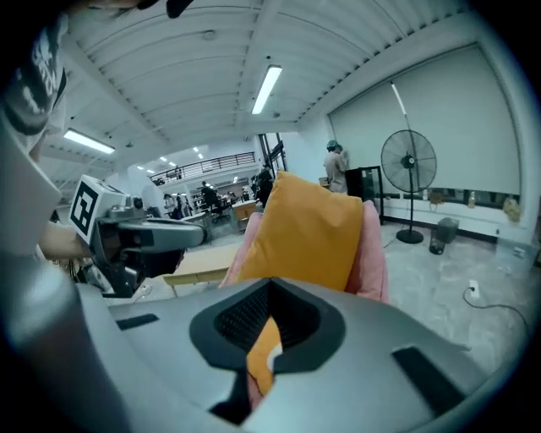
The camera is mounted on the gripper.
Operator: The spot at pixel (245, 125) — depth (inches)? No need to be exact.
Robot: 121
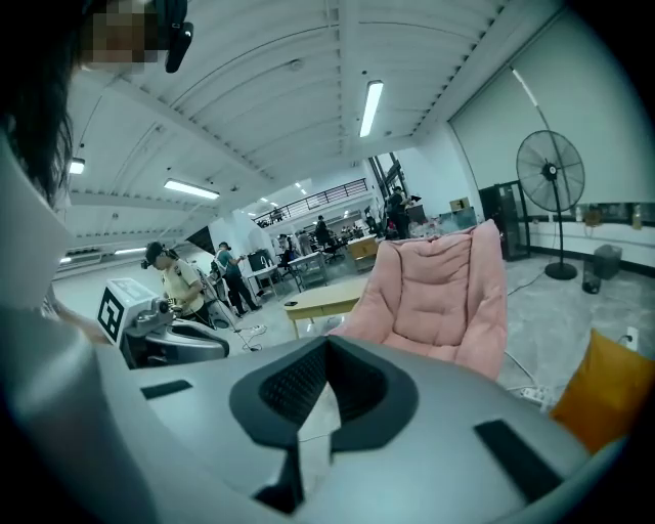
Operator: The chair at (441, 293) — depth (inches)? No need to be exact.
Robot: 25
